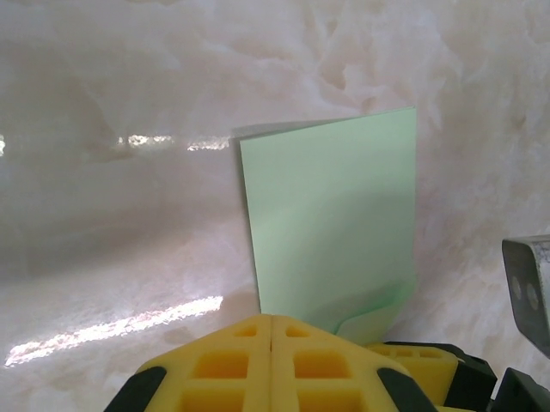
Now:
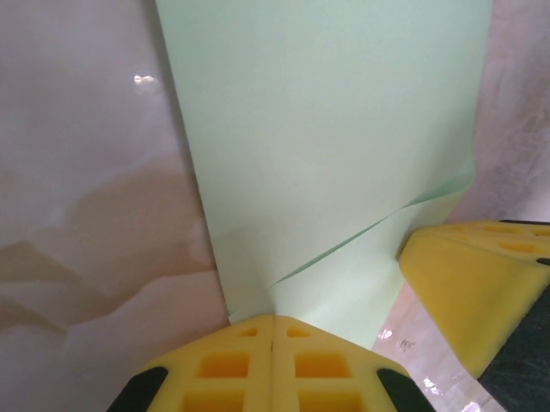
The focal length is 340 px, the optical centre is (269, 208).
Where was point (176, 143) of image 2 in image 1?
[248, 280]
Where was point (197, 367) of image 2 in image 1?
on the gripper
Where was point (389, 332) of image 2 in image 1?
hidden
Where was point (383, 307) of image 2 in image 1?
hidden
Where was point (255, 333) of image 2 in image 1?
on the gripper
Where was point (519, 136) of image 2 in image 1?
[446, 256]
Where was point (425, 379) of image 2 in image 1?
out of view
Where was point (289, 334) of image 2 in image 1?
on the gripper
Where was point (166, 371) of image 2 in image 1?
on the gripper
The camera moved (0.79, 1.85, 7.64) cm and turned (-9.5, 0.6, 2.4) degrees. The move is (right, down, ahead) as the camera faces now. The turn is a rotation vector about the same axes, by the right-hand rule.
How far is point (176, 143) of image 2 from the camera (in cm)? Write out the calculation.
Same point in image 1: (248, 280)
Lens distortion: small
With the camera's turn undone = (248, 280) rotated by (9.5, -0.6, -2.4) degrees = (247, 223)
Parallax in y = 223 - 143 = 80 px
Pixels from centre = 223 - 208 = 15 px
Depth = (focal length × move down - pixels from centre × move ahead) / parallax = (340 × 1.85 - 15 × 7.64) / 80 = (629 - 114.6) / 80 = 514.4 / 80 = 6.4 cm
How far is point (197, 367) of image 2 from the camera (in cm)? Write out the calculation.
Same point in image 1: it moves with the camera, so can't triangulate
Estimated depth ≈ 6.7 cm
